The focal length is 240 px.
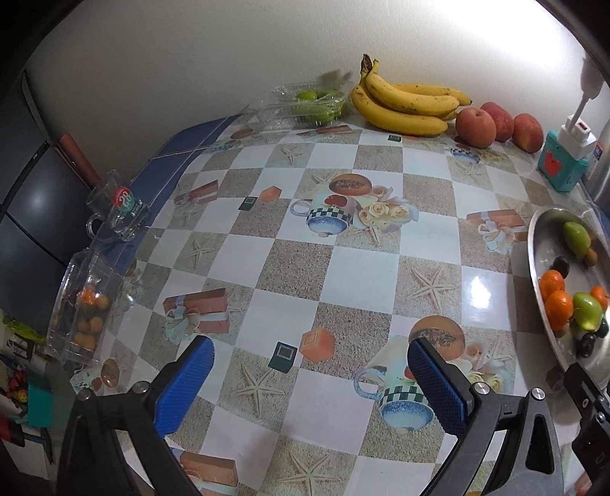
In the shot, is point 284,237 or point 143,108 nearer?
point 284,237

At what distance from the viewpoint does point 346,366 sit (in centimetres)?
18.0

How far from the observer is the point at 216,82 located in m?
0.425

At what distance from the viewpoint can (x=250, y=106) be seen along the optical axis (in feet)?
1.221

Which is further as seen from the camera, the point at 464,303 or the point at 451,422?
the point at 464,303

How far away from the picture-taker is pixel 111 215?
0.294 metres

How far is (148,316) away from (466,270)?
0.373 meters

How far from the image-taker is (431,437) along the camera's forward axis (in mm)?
133

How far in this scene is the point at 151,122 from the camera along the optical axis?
1.802ft

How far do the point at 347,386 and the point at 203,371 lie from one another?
0.400ft

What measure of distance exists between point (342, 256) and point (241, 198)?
0.173m

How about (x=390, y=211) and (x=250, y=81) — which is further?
(x=250, y=81)

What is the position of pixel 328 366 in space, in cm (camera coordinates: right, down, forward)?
(1.6, 8.1, 18.3)

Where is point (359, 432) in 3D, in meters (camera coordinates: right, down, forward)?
(0.040, 0.130, 0.149)

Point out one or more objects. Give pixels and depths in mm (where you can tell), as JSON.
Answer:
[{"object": "patterned tablecloth", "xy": [343, 267], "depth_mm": 225}, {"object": "steel bowl", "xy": [541, 237]}, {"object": "glass mug", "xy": [118, 210]}]

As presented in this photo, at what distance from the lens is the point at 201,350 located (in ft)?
0.306

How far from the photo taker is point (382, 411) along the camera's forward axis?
15.4 centimetres

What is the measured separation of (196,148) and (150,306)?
383 millimetres
